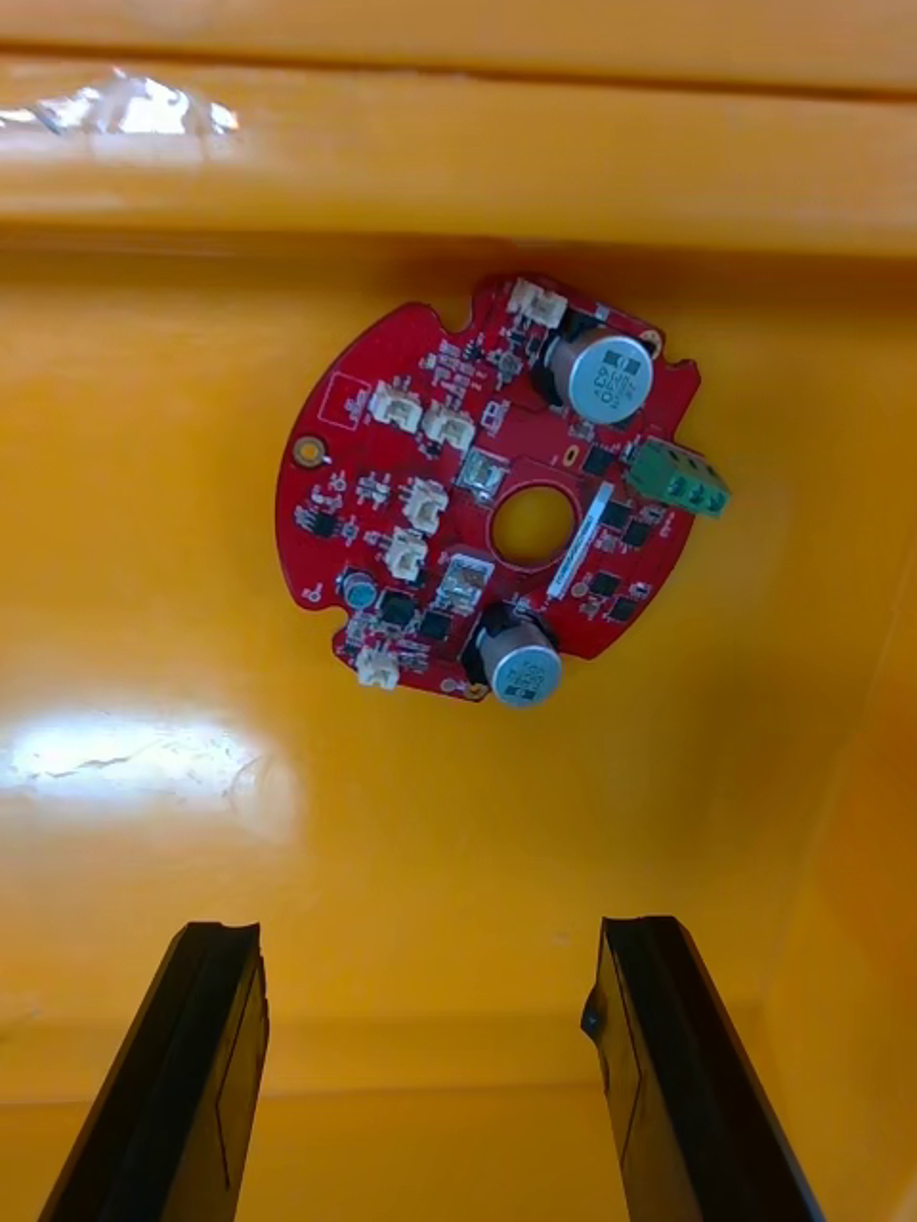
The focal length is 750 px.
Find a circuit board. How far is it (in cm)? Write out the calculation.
Position in the image: (493, 495)
Opposite edges: (332, 643), (651, 324)
Size in the image = √((651 - 332)² + (643 - 324)²) = 451 px
True size ≈ 9.2 cm
Distance = focal length × true size / size in the image = 750 × 9.2 / 451 = 15.3 cm
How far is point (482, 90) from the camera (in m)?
0.078
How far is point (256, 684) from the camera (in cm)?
18.2
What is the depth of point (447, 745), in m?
0.194
